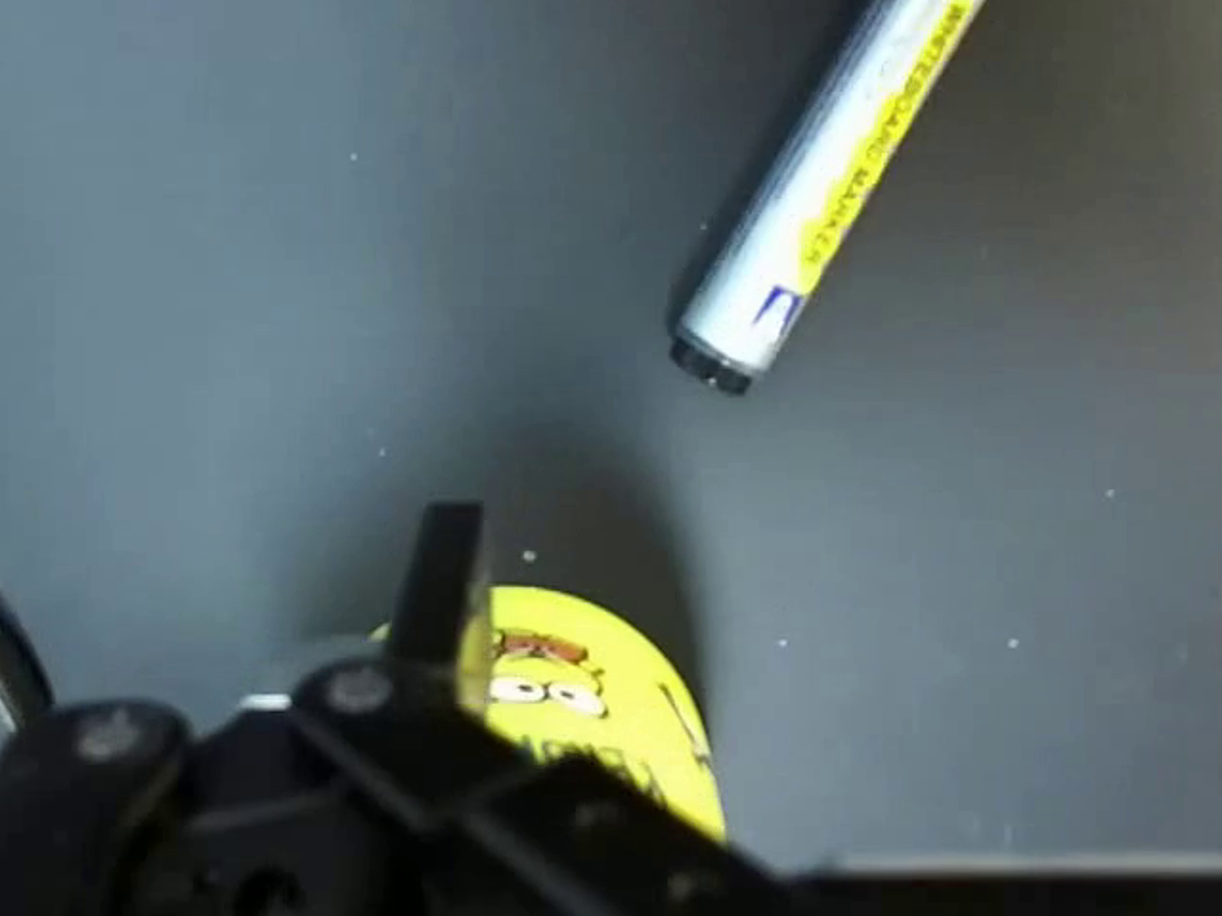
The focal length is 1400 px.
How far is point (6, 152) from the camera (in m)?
0.269
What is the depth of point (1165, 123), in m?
0.271
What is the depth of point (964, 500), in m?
0.285
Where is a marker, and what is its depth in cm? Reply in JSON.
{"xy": [894, 58], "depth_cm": 25.2}
